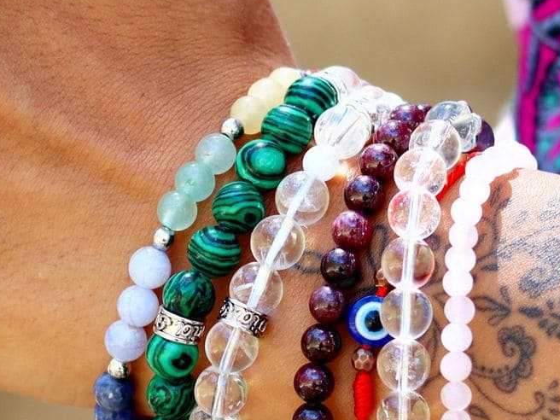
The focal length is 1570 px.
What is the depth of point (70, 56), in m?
0.287
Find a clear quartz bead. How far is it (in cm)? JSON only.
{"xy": [343, 130], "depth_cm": 27.5}
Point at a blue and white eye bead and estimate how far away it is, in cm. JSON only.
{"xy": [367, 321], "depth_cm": 26.5}
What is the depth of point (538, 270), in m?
0.255
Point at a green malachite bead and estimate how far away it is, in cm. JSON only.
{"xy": [214, 250], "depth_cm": 27.1}
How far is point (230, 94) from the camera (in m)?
0.290
